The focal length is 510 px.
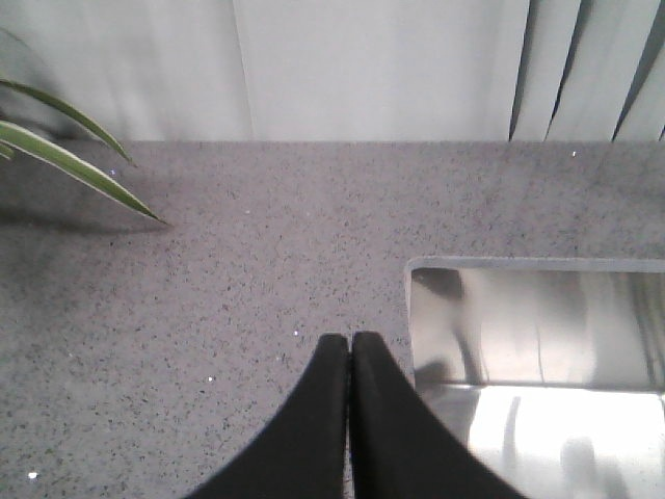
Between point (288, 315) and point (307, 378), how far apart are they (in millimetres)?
315

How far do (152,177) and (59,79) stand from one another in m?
0.150

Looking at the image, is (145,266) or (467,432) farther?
(467,432)

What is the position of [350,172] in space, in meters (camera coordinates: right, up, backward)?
(0.031, 0.057, -0.532)

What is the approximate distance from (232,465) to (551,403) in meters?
0.561

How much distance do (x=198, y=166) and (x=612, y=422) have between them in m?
0.502

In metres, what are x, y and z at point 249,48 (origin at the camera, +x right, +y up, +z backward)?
(-0.069, 0.174, -0.502)

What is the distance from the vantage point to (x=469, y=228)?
468 millimetres

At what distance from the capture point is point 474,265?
446mm

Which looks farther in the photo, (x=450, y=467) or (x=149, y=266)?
(x=149, y=266)

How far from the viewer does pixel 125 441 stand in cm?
33.7

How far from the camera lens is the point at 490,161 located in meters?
0.538

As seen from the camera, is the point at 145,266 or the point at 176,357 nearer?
the point at 176,357

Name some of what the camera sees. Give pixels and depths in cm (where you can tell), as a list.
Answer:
- grey speckled table (209, 282): 43.0 cm
- steel sink (540, 313)

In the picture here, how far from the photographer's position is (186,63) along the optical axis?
522 mm

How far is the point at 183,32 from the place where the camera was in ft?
1.631

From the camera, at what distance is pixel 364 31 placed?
48.9 cm

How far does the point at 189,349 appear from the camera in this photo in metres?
0.384
